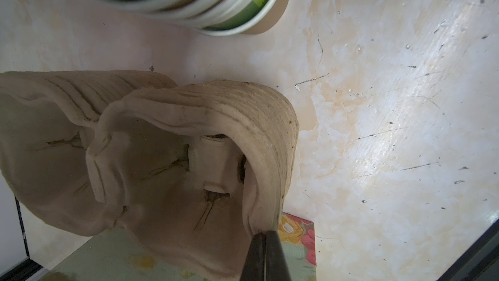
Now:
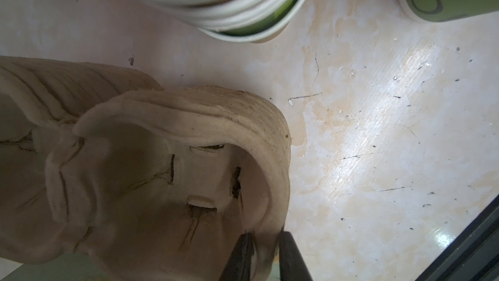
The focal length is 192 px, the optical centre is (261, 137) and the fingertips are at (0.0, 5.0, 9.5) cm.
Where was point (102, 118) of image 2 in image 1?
[114, 115]
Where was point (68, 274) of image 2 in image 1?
[116, 252]
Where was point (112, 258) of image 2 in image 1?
[142, 232]
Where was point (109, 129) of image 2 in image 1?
[123, 124]
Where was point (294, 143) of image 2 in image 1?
[304, 128]
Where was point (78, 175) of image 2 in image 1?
[107, 164]
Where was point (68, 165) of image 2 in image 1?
[99, 155]
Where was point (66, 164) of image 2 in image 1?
[98, 155]
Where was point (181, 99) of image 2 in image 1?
[175, 93]
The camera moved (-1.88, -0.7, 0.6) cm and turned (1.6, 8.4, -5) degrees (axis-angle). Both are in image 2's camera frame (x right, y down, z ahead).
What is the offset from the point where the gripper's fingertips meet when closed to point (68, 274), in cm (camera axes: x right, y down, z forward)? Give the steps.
Same point in image 1: (116, 252)
Lens distortion: small
Without the rotation = (116, 252) rotated by (-1.6, -8.4, 5) degrees = (50, 260)
Shift in x = 50 - 68 = -18 px
Pixels from centre = 50 - 261 = -211 px
Depth = (focal length * move right - pixels from centre * move ahead) / shift = (192 * (-1.88) - (-211) * 0.6) / (-18) = (-360.96 - (-126.6)) / (-18) = -234.36 / (-18) = 13.0 cm
Right of the camera: about -13.2 cm
Down from the camera: about 8.7 cm
Offset = (right, down, depth) - fingertips = (-13.2, 8.7, 13.0) - (0.0, 5.0, 9.5) = (-13.2, 3.7, 3.5) cm
Would the fingertips close on that exact spot? no
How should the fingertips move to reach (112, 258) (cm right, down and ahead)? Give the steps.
Same point in image 1: (142, 232)
Lens distortion: small
Without the rotation = (142, 232) rotated by (-1.6, -8.4, 5) degrees = (87, 237)
Shift in x = 87 - 112 = -25 px
Pixels from centre = 87 - 261 = -174 px
Depth = (focal length * move right - pixels from centre * move ahead) / shift = (192 * (-1.88) - (-174) * 0.6) / (-25) = (-360.96 - (-104.4)) / (-25) = -256.56 / (-25) = 10.3 cm
Right of the camera: about -8.0 cm
Down from the camera: about 6.1 cm
Offset = (right, down, depth) - fingertips = (-8.0, 6.1, 10.3) - (0.0, 5.0, 9.5) = (-8.0, 1.1, 0.8) cm
Would the fingertips close on that exact spot? no
